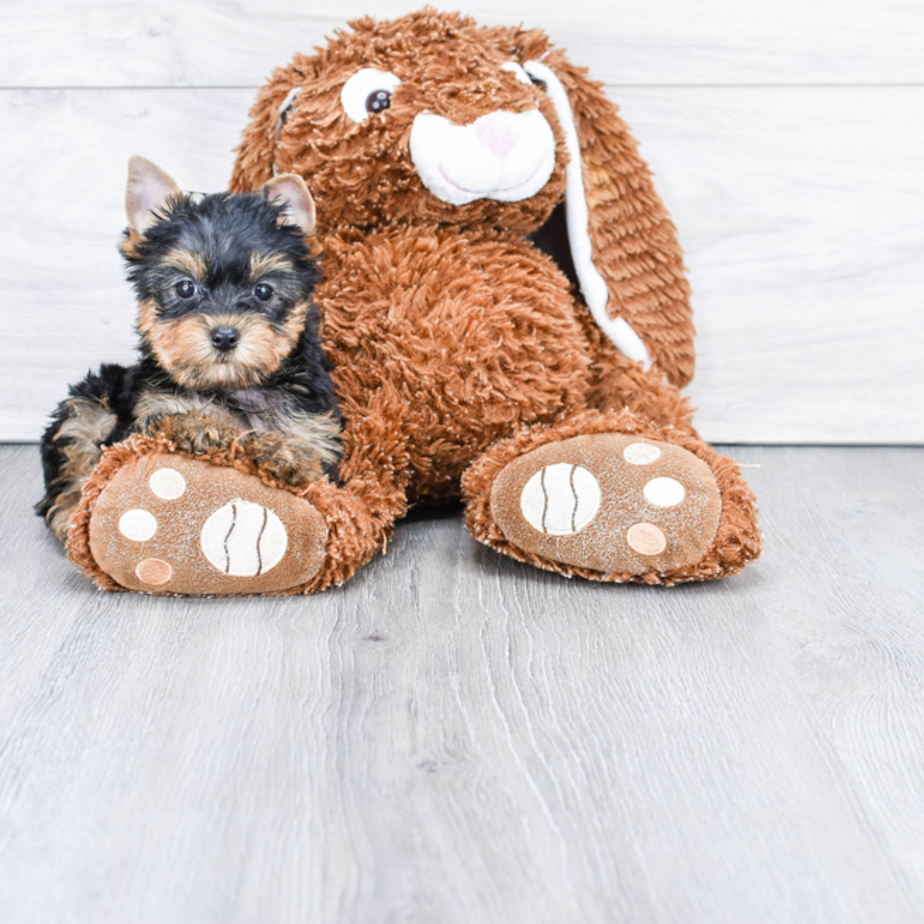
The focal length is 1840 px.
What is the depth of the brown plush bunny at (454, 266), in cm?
81.9
